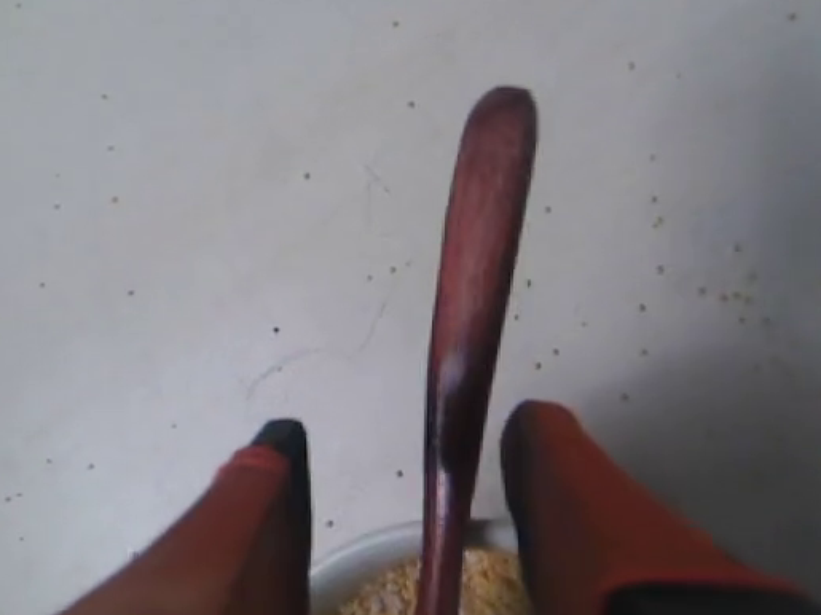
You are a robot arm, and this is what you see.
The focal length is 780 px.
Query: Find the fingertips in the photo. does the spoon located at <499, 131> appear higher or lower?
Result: Higher
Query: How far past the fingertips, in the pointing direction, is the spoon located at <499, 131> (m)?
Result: 0.036 m
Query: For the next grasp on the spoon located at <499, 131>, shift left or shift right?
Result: Right
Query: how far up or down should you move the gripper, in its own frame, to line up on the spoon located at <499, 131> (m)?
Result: 0.047 m up
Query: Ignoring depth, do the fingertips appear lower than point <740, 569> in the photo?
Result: No
